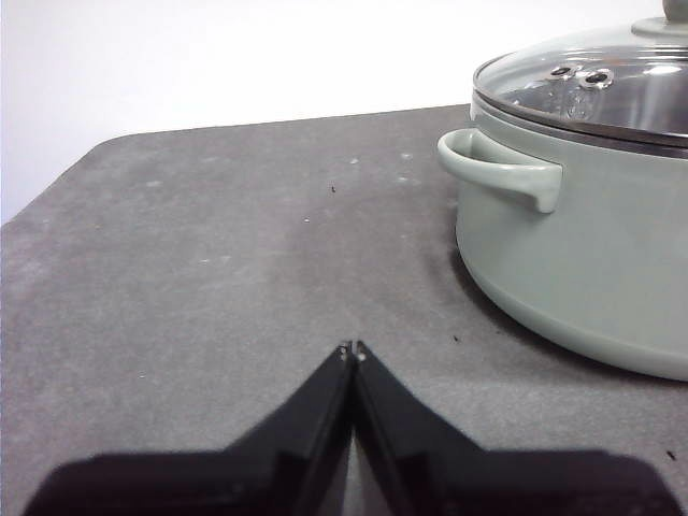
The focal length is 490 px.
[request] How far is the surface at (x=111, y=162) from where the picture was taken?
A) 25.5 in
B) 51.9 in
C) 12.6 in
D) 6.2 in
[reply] A) 25.5 in
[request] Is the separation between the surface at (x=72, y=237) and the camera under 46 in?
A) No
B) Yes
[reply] B) Yes
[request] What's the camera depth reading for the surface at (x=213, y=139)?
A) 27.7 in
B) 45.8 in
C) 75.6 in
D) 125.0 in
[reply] A) 27.7 in
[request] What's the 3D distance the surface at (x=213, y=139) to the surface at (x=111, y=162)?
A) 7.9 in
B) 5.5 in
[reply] B) 5.5 in
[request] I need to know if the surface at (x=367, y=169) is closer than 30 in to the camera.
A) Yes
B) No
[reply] A) Yes
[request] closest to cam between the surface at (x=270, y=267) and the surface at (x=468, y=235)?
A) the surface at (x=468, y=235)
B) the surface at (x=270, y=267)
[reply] A) the surface at (x=468, y=235)
